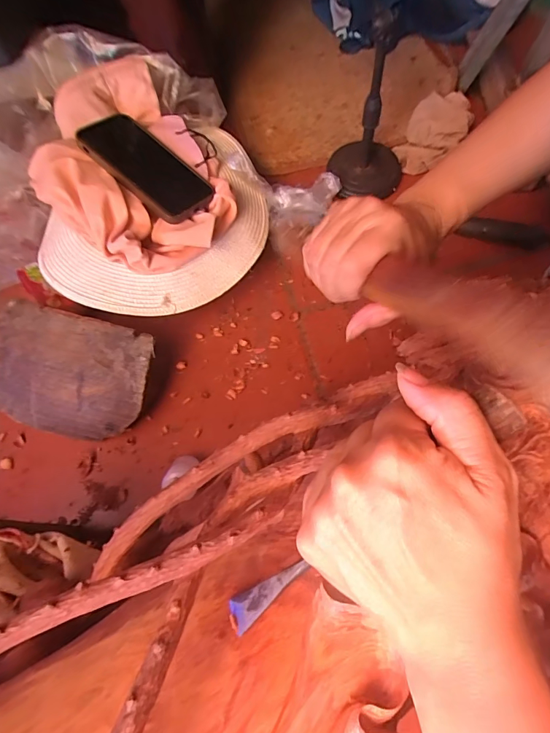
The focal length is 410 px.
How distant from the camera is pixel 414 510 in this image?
0.15m

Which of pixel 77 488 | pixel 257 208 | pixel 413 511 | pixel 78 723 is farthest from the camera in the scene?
pixel 257 208

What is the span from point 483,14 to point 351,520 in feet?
2.86

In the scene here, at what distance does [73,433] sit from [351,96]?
671 mm

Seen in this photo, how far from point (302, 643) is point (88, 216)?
1.477 feet

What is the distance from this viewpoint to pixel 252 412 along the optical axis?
0.50 metres

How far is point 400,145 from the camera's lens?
635 millimetres

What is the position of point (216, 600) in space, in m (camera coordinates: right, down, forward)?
(-0.031, 0.123, 0.215)

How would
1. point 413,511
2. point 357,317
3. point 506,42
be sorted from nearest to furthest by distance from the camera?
point 413,511
point 357,317
point 506,42

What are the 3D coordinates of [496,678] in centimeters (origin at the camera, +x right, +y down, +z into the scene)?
(7.6, 10.7, 13.9)

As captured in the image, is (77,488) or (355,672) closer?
(355,672)

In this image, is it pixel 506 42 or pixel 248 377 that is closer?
pixel 248 377

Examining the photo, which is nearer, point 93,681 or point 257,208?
point 93,681

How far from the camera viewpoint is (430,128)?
1.996 feet

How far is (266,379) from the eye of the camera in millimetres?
512

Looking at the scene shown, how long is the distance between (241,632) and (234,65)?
95.2 cm

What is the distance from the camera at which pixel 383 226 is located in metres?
0.25

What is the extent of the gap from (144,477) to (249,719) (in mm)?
322

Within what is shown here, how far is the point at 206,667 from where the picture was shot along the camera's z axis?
192 mm

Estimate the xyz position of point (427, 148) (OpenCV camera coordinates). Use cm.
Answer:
(22.8, -32.8, 61.2)

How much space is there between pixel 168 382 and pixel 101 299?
0.412 ft

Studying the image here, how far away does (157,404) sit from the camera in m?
0.50

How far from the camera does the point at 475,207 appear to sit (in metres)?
0.32
